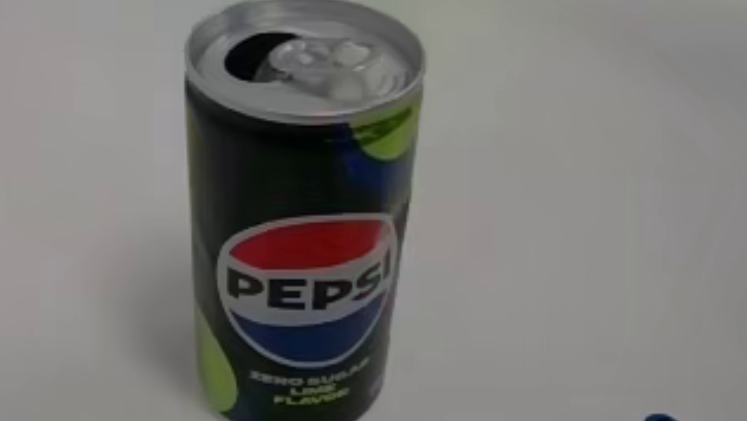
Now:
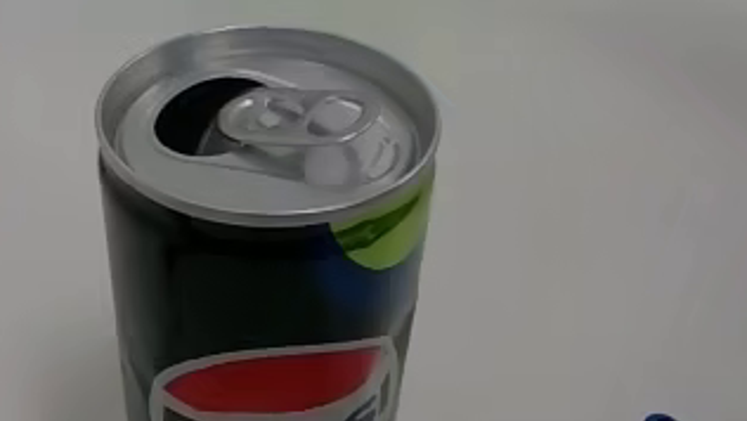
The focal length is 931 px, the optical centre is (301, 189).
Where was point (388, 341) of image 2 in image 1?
[390, 220]
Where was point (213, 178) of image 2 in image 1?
[267, 96]
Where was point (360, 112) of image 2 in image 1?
[368, 53]
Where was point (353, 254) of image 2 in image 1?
[364, 146]
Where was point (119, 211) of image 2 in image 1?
[198, 121]
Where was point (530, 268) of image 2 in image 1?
[507, 202]
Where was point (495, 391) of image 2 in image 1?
[475, 292]
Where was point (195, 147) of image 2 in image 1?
[252, 76]
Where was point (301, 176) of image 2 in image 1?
[327, 94]
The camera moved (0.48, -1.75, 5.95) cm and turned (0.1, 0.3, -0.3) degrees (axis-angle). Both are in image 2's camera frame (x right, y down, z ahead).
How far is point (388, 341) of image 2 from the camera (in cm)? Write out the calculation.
In image 1: (390, 220)
Lens distortion: small
Corrected for the turn = (390, 220) rotated by (-0.1, -0.3, 0.3) degrees = (385, 222)
Disparity in y = 222 - 341 = -119 px
Pixels from centre = 222 - 189 = 33 px
Depth = (focal length * move down - pixels from centre * move ahead) / disparity = (931 * (-1.75) - 33 * 5.95) / (-119) = (-1629.25 - 196.35) / (-119) = -1825.6 / (-119) = 15.3 cm
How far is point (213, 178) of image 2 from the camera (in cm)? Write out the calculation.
In image 1: (267, 96)
Lens distortion: small
Corrected for the turn = (267, 96) rotated by (-0.1, -0.3, 0.3) degrees = (263, 97)
Disparity in y = 97 - 178 = -81 px
Pixels from centre = 97 - 189 = -92 px
Depth = (focal length * move down - pixels from centre * move ahead) / disparity = (931 * (-1.75) - (-92) * 5.95) / (-81) = (-1629.25 - (-547.4)) / (-81) = -1081.85 / (-81) = 13.4 cm
